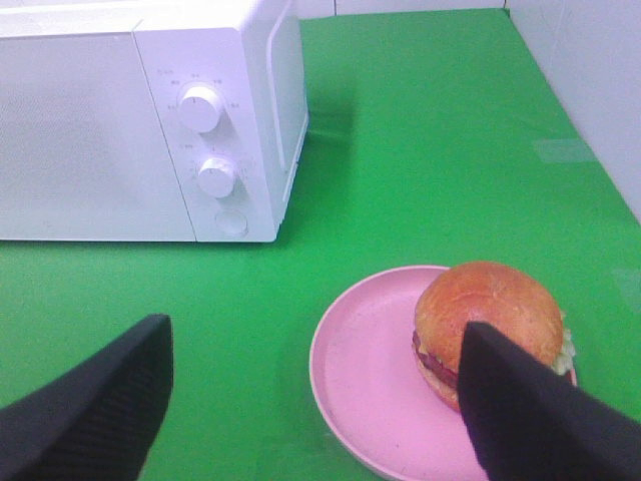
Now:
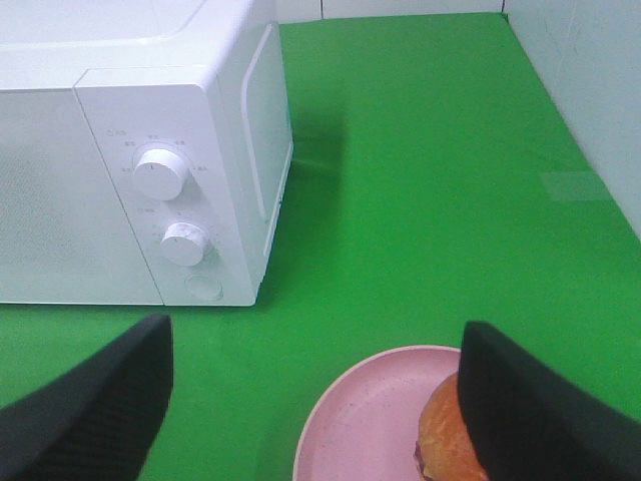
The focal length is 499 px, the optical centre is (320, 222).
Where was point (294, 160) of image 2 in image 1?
[310, 131]
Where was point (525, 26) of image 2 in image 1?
[523, 18]
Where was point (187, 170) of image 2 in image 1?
[223, 107]
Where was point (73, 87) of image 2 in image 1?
[132, 31]
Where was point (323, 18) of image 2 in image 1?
[335, 15]
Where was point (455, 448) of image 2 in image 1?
[443, 316]
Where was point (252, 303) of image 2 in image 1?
[273, 239]
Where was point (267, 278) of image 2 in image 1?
[286, 222]
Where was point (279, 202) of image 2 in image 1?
[297, 162]
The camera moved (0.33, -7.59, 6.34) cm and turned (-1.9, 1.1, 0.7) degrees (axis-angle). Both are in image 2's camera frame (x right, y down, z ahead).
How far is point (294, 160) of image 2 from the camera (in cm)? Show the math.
Match in image 1: (310, 131)
Lens distortion: small
Without the rotation = (310, 131) rotated by (1.9, -1.1, -0.7) degrees = (299, 114)
Shift in y = 114 - 160 = -46 px
Pixels from centre = 114 - 222 = -108 px
Depth = (focal length × move down - pixels from centre × move ahead) / shift = (499 × (-7.59) - (-108) × 6.34) / (-46) = (-3787.41 - (-684.72)) / (-46) = -3102.69 / (-46) = 67.4 cm
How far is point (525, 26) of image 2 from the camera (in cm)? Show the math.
Match in image 1: (523, 18)
Lens distortion: small
Without the rotation = (523, 18) rotated by (1.9, -1.1, -0.7) degrees = (512, -2)
Shift in y = -2 - 26 = -28 px
Pixels from centre = -2 - 222 = -224 px
Depth = (focal length × move down - pixels from centre × move ahead) / shift = (499 × (-7.59) - (-224) × 6.34) / (-28) = (-3787.41 - (-1420.16)) / (-28) = -2367.25 / (-28) = 84.5 cm
